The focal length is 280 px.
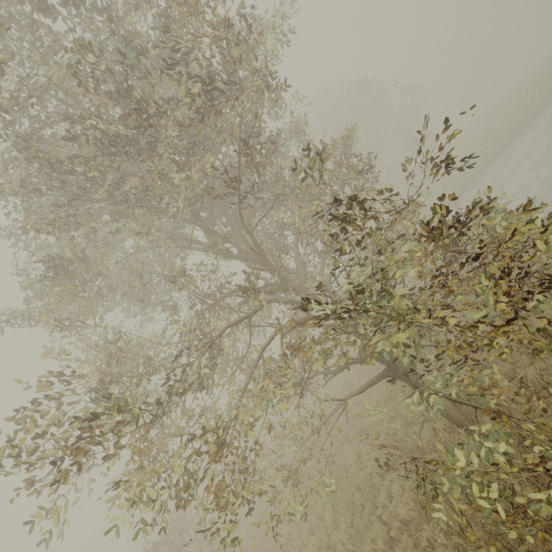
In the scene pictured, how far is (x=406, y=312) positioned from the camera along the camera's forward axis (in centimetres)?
311

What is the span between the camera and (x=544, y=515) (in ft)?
9.34

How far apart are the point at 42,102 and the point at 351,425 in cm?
1419

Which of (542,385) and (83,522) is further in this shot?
(83,522)

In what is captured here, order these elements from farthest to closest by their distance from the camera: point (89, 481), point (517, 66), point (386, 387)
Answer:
1. point (517, 66)
2. point (386, 387)
3. point (89, 481)

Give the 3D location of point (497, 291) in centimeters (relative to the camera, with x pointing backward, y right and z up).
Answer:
(-265, 213, -15)

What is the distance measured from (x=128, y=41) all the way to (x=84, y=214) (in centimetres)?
327

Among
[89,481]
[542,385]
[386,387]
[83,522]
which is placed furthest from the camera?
[83,522]

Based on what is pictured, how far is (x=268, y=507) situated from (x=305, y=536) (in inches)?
210

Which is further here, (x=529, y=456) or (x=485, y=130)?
(x=485, y=130)

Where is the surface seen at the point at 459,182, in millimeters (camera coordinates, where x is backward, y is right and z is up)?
(-26328, 17484, 8927)

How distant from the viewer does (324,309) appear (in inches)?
140

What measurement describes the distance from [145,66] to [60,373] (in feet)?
15.7

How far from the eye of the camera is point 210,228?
7.64m

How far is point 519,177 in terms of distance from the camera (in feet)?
56.5

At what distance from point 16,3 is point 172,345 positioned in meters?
7.32

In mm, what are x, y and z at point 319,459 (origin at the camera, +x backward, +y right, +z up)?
(-6879, 1086, -4568)

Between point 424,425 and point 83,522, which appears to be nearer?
point 424,425

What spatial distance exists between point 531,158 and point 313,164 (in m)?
21.1

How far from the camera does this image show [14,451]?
3725mm

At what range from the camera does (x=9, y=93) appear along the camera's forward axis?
378 cm
